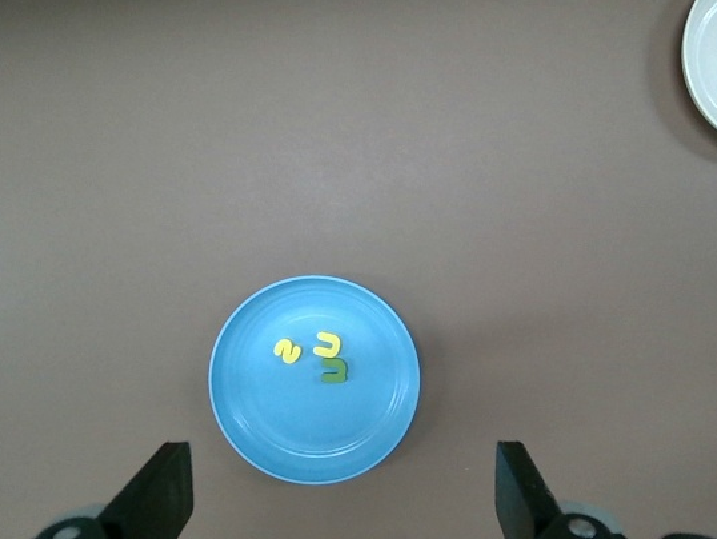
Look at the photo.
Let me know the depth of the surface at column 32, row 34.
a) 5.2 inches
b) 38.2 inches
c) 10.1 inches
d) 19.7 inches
d
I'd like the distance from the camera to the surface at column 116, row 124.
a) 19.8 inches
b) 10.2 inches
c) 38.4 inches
a
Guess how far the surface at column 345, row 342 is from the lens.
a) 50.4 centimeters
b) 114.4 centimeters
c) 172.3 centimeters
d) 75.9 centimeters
a
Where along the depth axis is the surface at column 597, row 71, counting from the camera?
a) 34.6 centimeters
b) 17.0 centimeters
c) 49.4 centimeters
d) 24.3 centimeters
c
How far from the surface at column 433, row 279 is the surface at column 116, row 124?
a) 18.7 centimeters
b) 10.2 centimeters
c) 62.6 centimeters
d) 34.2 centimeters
d
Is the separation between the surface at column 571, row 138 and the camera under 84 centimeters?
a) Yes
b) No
a
